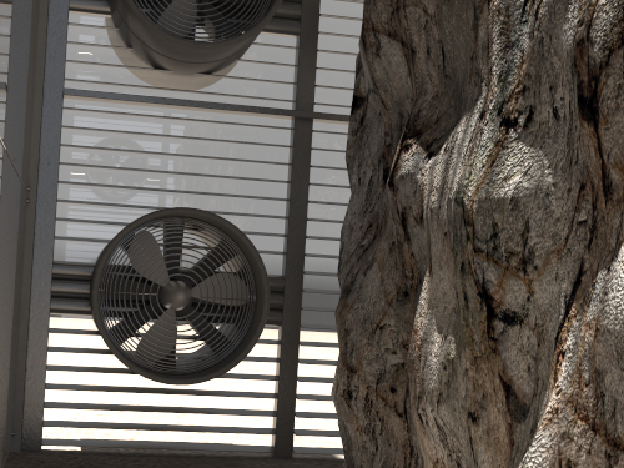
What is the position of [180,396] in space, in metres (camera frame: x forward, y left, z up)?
(11.37, 1.36, -1.68)

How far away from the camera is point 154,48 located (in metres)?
10.6

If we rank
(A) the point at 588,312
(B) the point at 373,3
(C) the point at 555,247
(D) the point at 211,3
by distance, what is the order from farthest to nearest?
(D) the point at 211,3, (B) the point at 373,3, (C) the point at 555,247, (A) the point at 588,312

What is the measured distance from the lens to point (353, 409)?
8.72 m

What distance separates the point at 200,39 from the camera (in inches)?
455

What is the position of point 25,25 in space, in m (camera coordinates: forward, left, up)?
(8.59, 2.21, 1.60)

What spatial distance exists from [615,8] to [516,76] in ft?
3.50

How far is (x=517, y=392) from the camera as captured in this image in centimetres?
601

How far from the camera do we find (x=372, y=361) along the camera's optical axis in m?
8.51

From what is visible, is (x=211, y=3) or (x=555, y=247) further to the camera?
(x=211, y=3)

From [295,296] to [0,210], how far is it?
195 inches

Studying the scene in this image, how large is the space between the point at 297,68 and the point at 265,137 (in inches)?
31.5

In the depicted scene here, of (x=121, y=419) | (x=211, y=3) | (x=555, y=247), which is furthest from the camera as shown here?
(x=121, y=419)

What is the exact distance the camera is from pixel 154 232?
33.6 ft

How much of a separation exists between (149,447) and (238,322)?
1552 mm

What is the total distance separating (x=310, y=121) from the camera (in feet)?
38.2

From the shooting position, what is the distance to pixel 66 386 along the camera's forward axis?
11.0 meters

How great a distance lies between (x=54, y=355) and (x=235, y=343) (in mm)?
1915

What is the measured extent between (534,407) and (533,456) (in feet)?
1.75

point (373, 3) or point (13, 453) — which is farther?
point (13, 453)

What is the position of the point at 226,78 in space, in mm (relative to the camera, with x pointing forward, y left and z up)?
(11488, 882, 1603)

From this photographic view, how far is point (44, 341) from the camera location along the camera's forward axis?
36.0 feet
